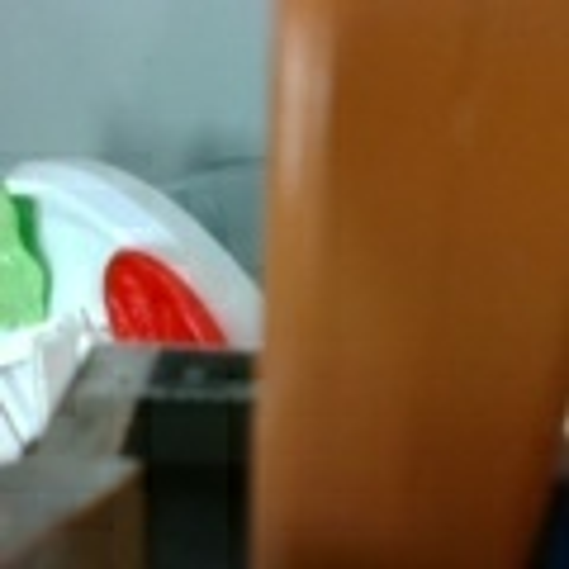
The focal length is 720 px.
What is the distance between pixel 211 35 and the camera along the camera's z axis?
28.7cm

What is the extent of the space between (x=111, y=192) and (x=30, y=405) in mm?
119

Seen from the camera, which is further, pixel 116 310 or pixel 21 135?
pixel 21 135

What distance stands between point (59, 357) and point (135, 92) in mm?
156

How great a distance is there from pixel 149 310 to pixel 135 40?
0.190 metres

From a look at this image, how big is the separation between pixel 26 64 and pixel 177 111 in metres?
0.134

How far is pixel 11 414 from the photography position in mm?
280

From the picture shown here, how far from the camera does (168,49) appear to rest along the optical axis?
306 mm

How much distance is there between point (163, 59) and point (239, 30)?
49 mm

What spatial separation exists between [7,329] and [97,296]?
0.065m

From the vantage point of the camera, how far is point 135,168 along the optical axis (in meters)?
0.340

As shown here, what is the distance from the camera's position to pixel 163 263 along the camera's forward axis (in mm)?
175

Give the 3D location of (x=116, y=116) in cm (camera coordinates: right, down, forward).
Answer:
(-9.1, -9.0, 34.2)

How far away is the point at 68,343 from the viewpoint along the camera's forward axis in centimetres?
22.3

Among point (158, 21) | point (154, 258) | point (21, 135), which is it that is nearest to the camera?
point (154, 258)

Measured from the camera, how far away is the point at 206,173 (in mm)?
301

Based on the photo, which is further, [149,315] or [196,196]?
[196,196]

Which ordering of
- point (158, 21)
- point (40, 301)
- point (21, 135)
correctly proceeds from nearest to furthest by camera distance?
point (40, 301) → point (158, 21) → point (21, 135)

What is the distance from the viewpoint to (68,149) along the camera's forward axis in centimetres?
37.7

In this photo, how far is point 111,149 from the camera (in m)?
0.350

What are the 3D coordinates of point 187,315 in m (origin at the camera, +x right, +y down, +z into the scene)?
(-0.028, 0.002, 0.170)

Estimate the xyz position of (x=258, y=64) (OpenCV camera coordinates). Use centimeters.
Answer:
(-1.9, -9.2, 27.2)

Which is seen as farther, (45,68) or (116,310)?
(45,68)
